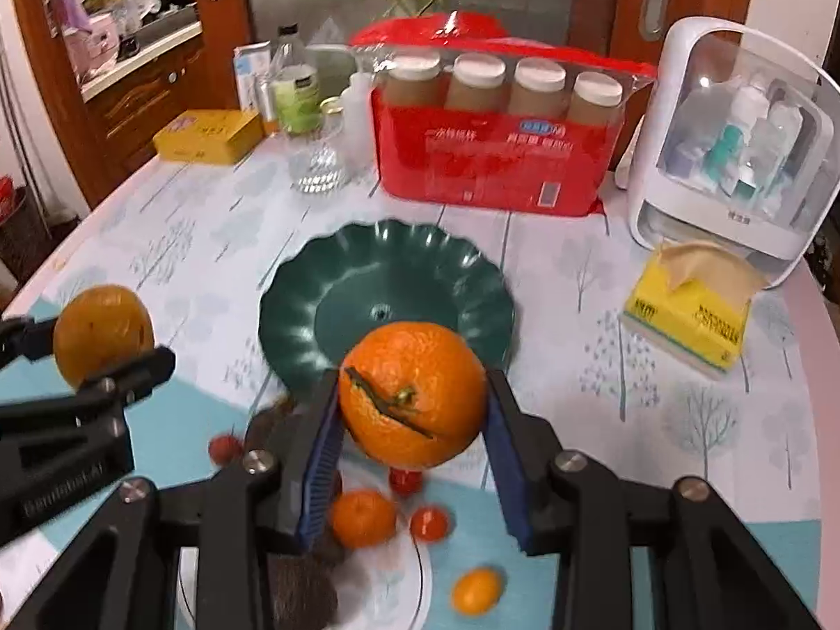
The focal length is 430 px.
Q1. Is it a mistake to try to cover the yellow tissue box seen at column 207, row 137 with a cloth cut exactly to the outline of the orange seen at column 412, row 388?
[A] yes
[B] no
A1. A

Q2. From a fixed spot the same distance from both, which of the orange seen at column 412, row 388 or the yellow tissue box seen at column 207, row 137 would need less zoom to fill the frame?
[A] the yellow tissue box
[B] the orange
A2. A

